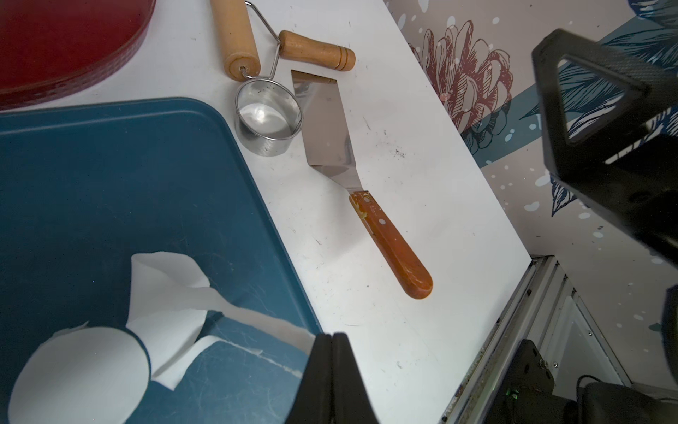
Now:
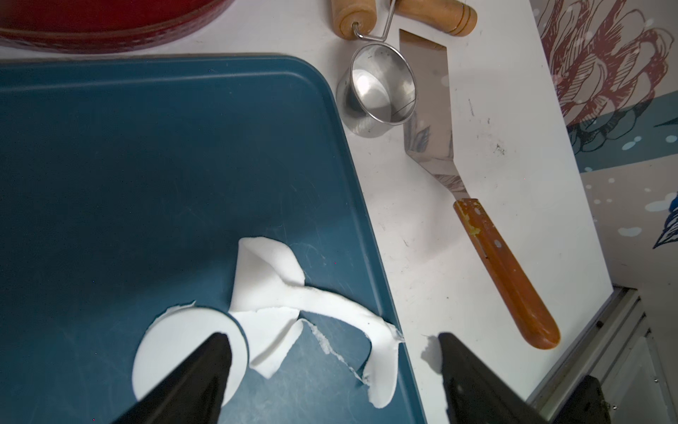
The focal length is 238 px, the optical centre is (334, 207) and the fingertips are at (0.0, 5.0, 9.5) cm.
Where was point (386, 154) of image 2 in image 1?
[289, 168]
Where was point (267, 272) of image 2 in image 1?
[165, 282]
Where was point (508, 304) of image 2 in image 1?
[392, 268]
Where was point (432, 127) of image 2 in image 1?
[331, 142]
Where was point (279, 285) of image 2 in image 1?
[179, 291]
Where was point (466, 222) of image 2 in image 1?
[357, 210]
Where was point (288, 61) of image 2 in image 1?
[182, 101]
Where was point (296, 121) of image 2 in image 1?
[194, 149]
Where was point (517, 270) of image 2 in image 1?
[398, 239]
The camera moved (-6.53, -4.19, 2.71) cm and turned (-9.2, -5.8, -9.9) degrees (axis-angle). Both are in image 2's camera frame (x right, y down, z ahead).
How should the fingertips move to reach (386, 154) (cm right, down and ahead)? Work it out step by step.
Same point in image 1: (289, 168)
Lens distortion: small
Without the rotation = (289, 168) rotated by (9.2, 5.8, 9.9) degrees = (323, 123)
Disparity in x = 323 − 386 = -63 px
Pixels from centre = 323 − 334 = -11 px
Depth = (focal length × move right − pixels from centre × move ahead) ÷ disparity = (238 × (-6.53) − (-11) × 2.71) ÷ (-63) = (-1554.14 − (-29.81)) ÷ (-63) = -1524.33 ÷ (-63) = 24.2 cm
Right of the camera ≈ 5.2 cm
Down from the camera ≈ -5.0 cm
From the fingertips = (right, down, depth) − fingertips = (5.2, -5.0, 24.2) − (0.0, 5.0, 9.5) = (5.2, -10.0, 14.7) cm
Would the fingertips close on that exact spot? no
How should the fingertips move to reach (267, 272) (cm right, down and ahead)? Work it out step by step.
Same point in image 1: (165, 282)
Lens distortion: small
Without the rotation = (165, 282) rotated by (9.2, 5.8, 9.9) degrees = (196, 213)
Disparity in x = 196 − 267 = -71 px
Pixels from centre = 196 − 334 = -138 px
Depth = (focal length × move right − pixels from centre × move ahead) ÷ disparity = (238 × (-6.53) − (-138) × 2.71) ÷ (-71) = (-1554.14 − (-373.98)) ÷ (-71) = -1180.16 ÷ (-71) = 16.6 cm
Right of the camera ≈ -4.7 cm
Down from the camera ≈ 4.3 cm
From the fingertips = (right, down, depth) − fingertips = (-4.7, 4.3, 16.6) − (0.0, 5.0, 9.5) = (-4.7, -0.7, 7.1) cm
Would the fingertips close on that exact spot? no
